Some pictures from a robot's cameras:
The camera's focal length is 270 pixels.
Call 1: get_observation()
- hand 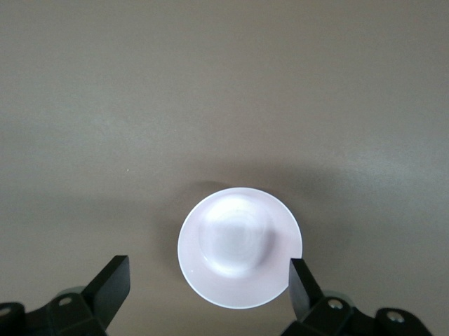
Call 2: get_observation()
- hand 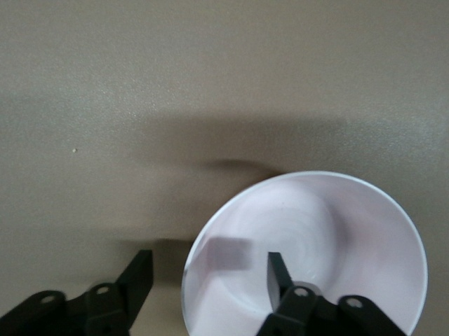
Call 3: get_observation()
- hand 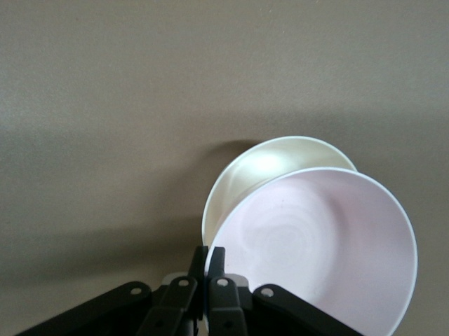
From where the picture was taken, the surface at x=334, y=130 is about 22.2 cm away.
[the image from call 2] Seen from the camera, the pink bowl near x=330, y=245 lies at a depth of 16.9 cm.
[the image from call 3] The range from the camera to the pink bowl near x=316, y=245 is 20.6 cm.
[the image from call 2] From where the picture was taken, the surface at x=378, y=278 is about 15.4 cm away.
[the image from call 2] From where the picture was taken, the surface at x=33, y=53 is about 14.3 cm away.
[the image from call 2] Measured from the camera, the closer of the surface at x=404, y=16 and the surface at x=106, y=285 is the surface at x=106, y=285.
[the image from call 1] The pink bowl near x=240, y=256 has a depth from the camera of 29.9 cm.
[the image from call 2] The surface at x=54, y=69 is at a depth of 14.5 cm.
